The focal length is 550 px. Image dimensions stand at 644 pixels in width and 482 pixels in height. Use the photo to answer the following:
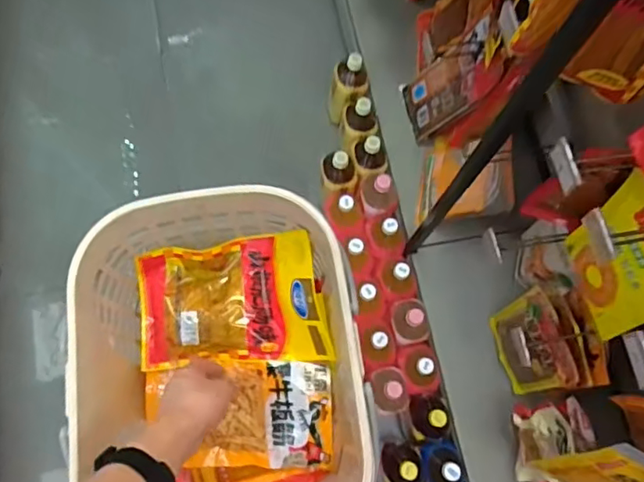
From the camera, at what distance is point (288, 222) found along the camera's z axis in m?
0.670

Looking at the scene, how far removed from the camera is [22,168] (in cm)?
144.5

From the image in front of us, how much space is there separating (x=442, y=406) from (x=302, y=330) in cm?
50.9

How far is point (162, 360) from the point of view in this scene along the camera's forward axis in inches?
28.12

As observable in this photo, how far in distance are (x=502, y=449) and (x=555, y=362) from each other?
27.5 centimetres

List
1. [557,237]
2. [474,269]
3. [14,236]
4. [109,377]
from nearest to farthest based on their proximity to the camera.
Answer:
[109,377] < [557,237] < [474,269] < [14,236]

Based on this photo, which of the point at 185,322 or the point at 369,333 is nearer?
the point at 185,322

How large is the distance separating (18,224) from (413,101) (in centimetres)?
100.6

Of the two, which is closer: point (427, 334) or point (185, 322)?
point (185, 322)

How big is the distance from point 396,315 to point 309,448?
1.529 feet

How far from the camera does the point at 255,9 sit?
1522mm

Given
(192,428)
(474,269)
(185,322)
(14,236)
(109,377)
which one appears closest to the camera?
(192,428)

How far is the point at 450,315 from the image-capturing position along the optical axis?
1.166m

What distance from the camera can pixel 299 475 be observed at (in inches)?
28.64

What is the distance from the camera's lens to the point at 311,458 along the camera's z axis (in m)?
0.712

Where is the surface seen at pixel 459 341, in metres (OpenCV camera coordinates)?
(0.287, 0.211, 1.166)

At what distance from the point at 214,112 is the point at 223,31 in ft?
0.699

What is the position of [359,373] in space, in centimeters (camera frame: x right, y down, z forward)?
(3.8, 13.4, 56.1)

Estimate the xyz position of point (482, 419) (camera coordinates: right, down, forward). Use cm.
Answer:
(32.8, 36.7, 114.1)

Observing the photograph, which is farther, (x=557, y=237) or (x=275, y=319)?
(x=557, y=237)

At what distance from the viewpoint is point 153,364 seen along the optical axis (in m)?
0.709

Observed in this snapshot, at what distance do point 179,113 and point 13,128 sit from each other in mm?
428

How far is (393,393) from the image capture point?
1022 millimetres
